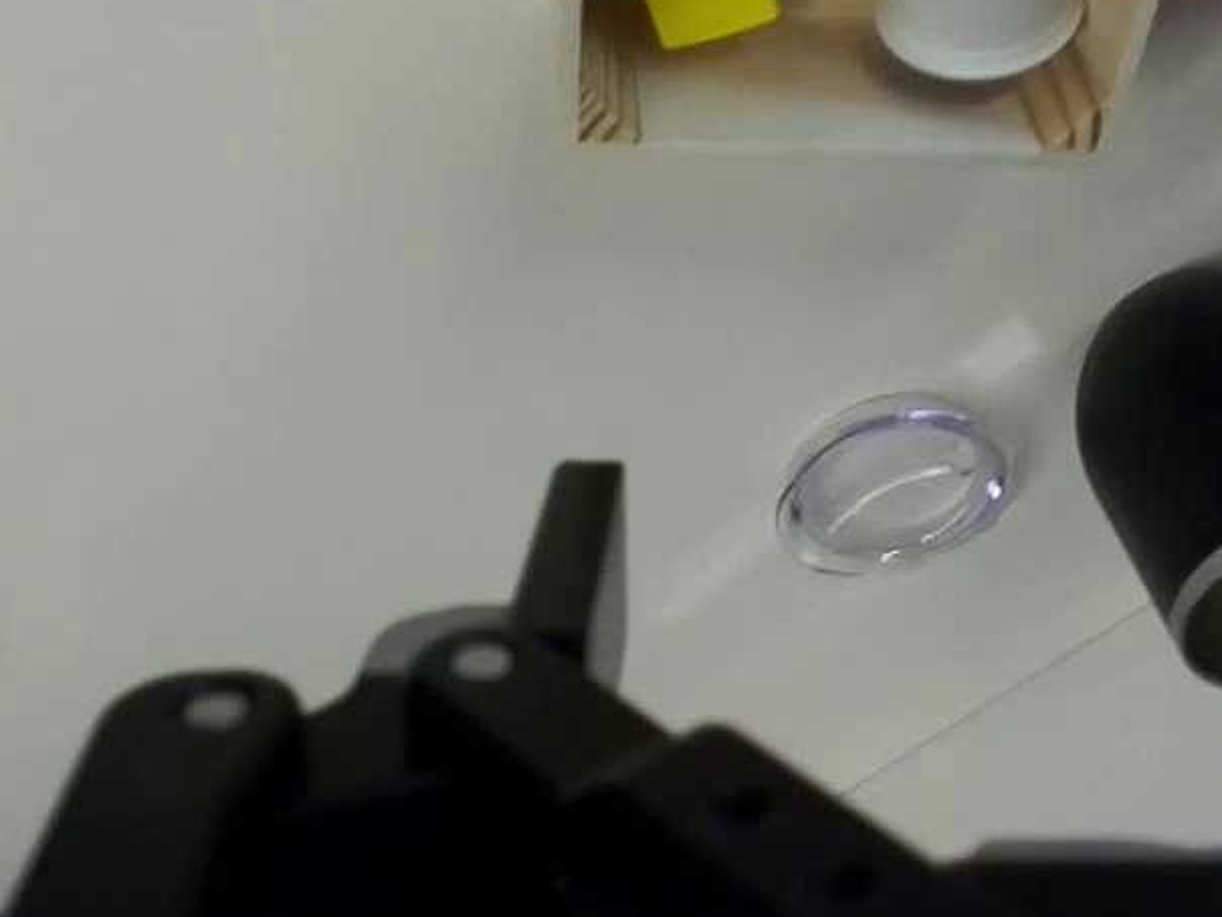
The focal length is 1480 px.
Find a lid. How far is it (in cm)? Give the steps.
Location: (893, 491)
Endpoints: (777, 519), (994, 446)
Span in pixels = √((994 − 777)² + (519 − 446)²) = 229 px
Real span ≈ 7.9 cm
Distance from the camera = focal length × real span / span in pixels = 1480 × 7.9 / 229 = 51.1 cm
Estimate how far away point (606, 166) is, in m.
0.407
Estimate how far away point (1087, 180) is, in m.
0.432
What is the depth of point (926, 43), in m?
0.341
